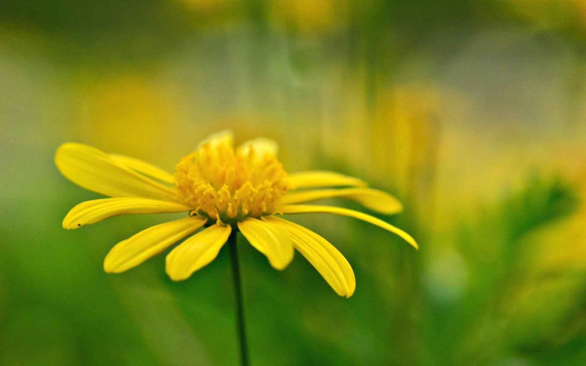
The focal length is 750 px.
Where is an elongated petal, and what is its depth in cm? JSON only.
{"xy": [344, 213], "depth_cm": 10.3}
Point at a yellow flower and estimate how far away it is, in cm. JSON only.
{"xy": [219, 204], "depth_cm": 10.5}
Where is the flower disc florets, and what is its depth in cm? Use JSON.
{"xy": [230, 182], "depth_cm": 11.0}
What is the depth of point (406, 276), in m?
0.14
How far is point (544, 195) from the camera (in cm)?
14.6
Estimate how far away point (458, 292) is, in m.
0.15
